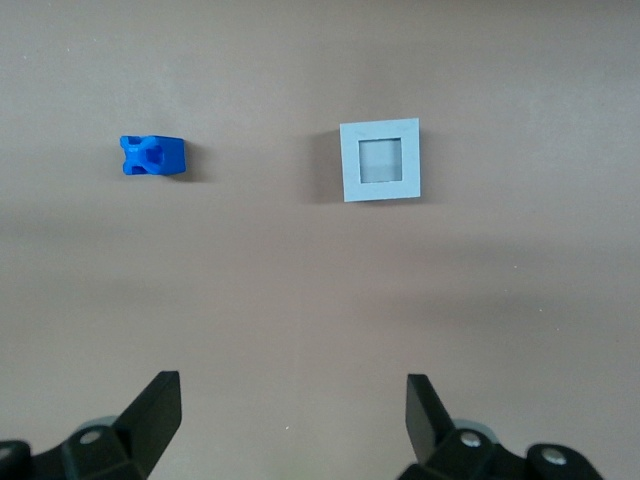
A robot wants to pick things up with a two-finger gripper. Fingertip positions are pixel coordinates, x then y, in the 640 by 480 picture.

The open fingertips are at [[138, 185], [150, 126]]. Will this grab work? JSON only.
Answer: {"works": true}

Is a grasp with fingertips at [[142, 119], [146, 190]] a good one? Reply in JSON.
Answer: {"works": true}

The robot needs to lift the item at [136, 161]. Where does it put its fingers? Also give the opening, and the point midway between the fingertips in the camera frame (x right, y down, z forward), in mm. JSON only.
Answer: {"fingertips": [[145, 180], [147, 130]], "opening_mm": 61, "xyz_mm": [-220, -105, 474]}

